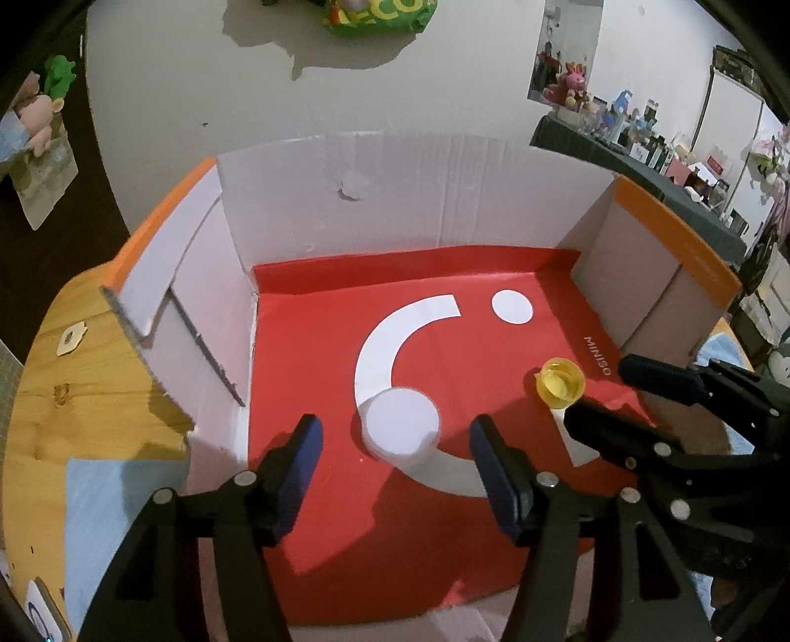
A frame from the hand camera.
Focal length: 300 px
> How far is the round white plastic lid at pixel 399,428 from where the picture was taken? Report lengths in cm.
14 cm
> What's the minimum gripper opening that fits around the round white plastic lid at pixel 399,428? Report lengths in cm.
4 cm
